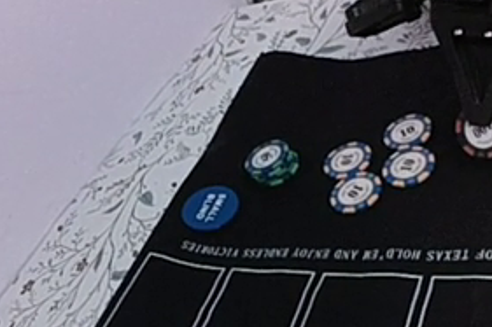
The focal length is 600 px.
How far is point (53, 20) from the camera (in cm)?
61.1
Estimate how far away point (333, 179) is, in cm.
45.5
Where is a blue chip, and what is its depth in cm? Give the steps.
Pixel: (212, 207)
Endpoints: (184, 222), (237, 196)
Apparent size = √((237 − 184)² + (222 − 196)²) = 59 px
Real size ≈ 4.9 cm
Distance = focal length × real size ÷ apparent size = 600 × 4.9 ÷ 59 = 49.8 cm
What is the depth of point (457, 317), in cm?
32.4
